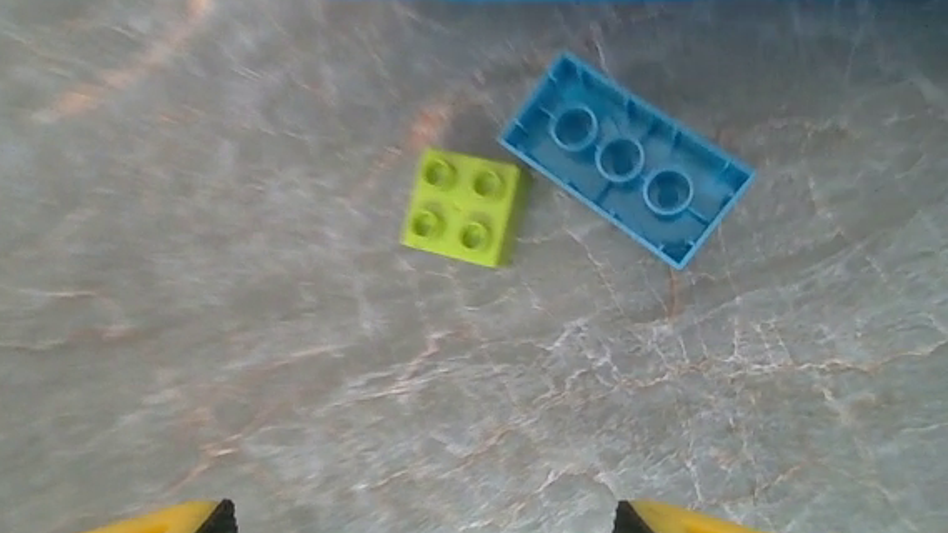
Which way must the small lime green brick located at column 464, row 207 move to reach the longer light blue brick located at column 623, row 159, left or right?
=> right
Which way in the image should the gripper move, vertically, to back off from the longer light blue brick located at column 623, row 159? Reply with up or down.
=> down
